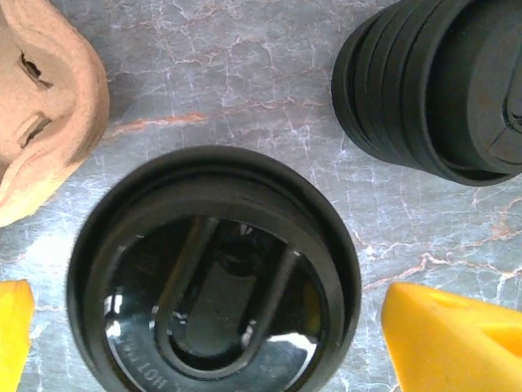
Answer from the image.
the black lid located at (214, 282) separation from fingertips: 0.011 metres.
